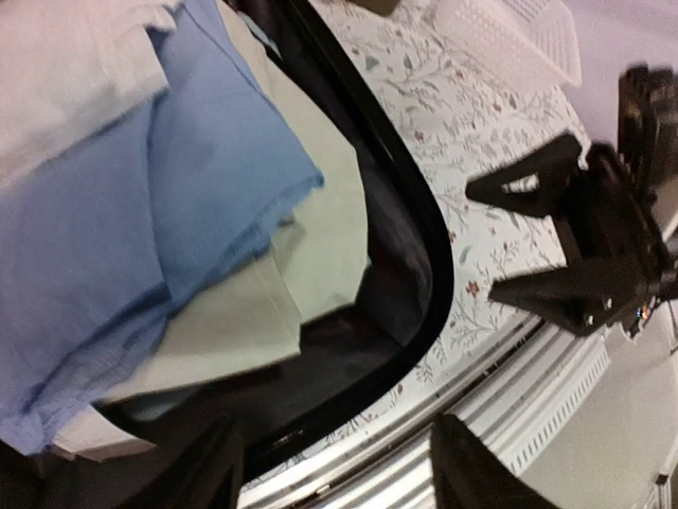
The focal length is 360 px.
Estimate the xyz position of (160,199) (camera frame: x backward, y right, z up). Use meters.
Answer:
(-0.122, -0.065, 0.018)

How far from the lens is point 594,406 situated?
39.9 centimetres

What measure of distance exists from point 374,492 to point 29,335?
0.30 metres

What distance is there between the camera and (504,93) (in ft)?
1.63

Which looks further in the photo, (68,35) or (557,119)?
(557,119)

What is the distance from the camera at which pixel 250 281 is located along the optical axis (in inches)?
5.30

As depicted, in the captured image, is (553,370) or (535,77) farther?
(535,77)

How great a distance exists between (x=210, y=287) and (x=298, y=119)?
0.429 ft

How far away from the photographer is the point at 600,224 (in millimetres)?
172

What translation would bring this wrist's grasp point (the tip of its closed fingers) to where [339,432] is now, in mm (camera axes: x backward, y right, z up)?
(-196, 3, -108)

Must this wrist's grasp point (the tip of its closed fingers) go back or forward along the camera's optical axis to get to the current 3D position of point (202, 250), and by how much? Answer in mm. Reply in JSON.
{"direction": "forward", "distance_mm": 24}

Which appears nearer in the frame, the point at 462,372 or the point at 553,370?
the point at 462,372

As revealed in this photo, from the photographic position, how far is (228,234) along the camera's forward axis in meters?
0.12

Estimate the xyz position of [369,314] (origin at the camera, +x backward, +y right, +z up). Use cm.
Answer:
(-25.1, 2.4, -4.5)

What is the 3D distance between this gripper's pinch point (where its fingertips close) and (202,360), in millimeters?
72

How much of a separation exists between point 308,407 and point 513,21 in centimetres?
80.2

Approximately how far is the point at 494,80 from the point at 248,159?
0.53m

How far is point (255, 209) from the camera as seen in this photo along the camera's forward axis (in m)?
0.12

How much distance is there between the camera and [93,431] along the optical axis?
151mm

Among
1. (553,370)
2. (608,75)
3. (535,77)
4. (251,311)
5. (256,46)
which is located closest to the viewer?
(251,311)

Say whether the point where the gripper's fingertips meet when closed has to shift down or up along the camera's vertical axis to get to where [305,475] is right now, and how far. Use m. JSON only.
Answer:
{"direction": "down", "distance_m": 0.143}

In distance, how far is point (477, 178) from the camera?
0.20 m

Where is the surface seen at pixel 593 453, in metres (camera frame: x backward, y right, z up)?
(-0.379, 0.381, -0.300)

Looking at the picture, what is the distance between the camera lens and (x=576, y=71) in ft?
1.41

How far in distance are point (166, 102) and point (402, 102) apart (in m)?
0.33

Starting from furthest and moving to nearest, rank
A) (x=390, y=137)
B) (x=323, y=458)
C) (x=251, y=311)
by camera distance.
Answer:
(x=323, y=458) > (x=390, y=137) > (x=251, y=311)

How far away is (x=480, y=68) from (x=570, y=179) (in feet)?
1.29
